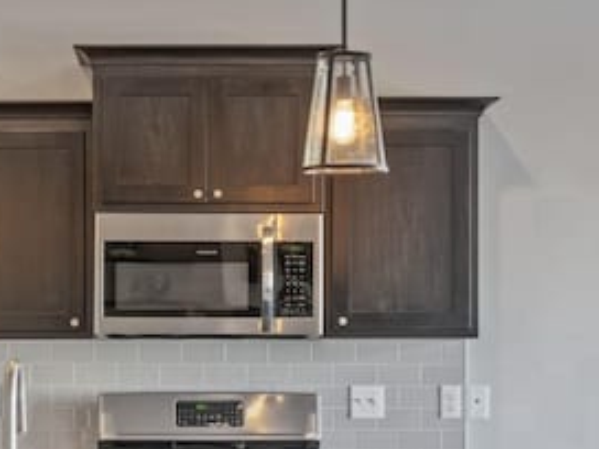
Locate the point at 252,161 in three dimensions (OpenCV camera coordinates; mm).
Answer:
(-161, -211, 5552)

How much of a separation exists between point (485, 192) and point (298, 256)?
32.3 inches

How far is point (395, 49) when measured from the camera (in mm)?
5983

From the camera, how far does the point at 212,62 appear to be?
5.56m

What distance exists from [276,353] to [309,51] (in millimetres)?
1102

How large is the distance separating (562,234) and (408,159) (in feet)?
2.36

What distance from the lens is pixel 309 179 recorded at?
5559 mm

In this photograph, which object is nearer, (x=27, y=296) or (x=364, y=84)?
(x=364, y=84)

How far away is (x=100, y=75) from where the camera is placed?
5.54m

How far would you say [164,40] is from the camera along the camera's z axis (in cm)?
591

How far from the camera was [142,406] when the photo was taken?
5.79 meters

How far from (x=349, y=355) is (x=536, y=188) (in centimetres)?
91

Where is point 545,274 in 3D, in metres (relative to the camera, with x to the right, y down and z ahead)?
(0.89, 0.18, 5.97)

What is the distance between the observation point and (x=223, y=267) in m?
5.57

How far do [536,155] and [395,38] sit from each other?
26.0 inches

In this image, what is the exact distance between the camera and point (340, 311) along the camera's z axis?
5.61 meters

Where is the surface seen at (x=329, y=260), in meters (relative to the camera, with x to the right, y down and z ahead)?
(0.10, 0.12, 5.62)

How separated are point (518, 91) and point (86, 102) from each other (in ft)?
5.12

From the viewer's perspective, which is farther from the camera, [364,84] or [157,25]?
[157,25]

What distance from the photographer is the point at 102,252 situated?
18.0ft
